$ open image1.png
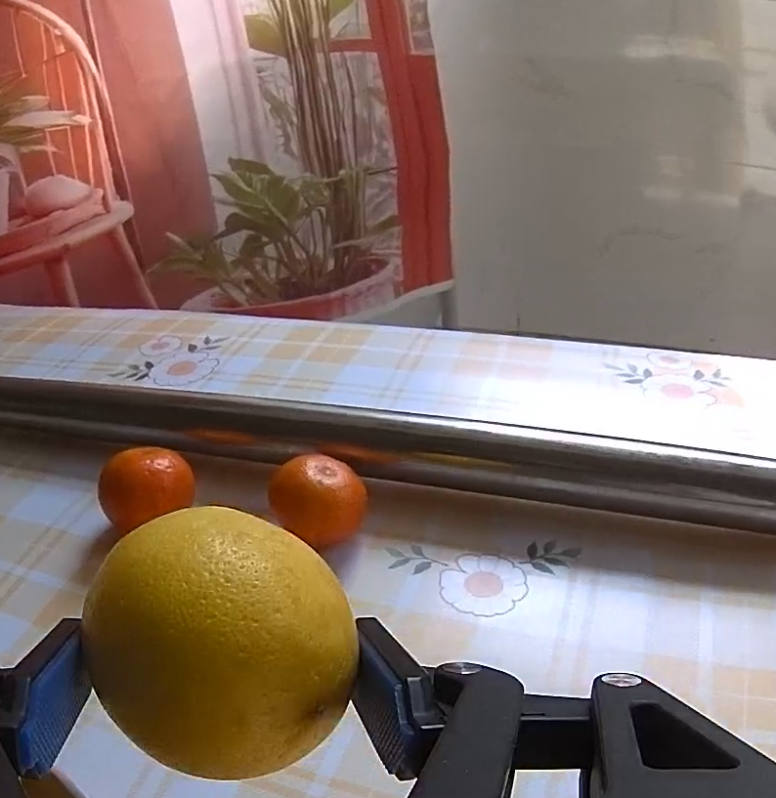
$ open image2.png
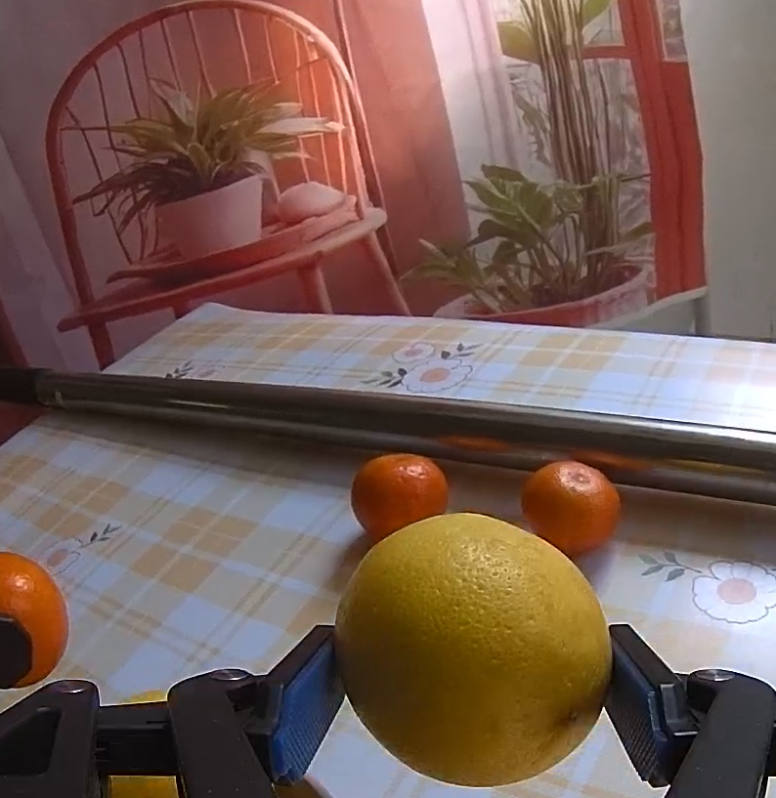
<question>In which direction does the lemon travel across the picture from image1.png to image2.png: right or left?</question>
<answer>Right</answer>
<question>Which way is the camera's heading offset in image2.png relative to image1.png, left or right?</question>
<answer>Left</answer>
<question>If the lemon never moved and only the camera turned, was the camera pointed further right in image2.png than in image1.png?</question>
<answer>No</answer>
